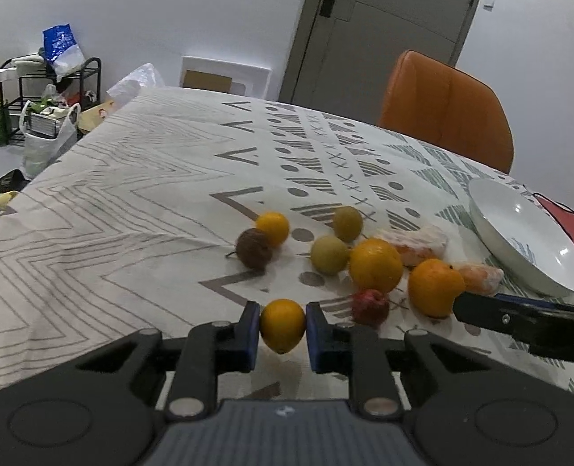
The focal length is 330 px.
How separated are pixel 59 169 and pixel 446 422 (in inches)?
12.57

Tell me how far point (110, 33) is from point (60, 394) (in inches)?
74.65

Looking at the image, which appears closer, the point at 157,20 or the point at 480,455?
the point at 480,455

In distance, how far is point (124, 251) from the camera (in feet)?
0.644

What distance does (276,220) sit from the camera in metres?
0.233

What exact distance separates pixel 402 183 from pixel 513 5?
152.5 centimetres

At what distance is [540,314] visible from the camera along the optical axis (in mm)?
126

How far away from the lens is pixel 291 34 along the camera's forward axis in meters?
1.446

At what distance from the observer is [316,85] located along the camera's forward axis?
161.8 cm

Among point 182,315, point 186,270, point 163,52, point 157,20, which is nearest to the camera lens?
point 182,315

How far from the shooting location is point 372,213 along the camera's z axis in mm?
297

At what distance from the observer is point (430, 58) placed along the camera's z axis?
741mm

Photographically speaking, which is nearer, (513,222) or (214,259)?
(214,259)

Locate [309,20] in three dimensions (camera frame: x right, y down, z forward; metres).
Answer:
(0.111, -1.051, 1.400)

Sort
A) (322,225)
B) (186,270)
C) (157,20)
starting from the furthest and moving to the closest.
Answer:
(157,20) → (322,225) → (186,270)

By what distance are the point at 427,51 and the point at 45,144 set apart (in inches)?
78.45

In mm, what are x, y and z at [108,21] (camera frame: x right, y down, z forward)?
(-935, -1110, 1287)

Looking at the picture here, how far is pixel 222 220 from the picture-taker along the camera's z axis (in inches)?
9.51

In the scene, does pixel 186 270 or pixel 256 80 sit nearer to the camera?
pixel 186 270

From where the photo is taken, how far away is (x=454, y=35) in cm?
141.8

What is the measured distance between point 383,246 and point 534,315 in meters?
0.111

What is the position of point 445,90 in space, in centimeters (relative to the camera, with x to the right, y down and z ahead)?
(42.8, -38.4, 76.2)

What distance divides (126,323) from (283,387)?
0.089 m
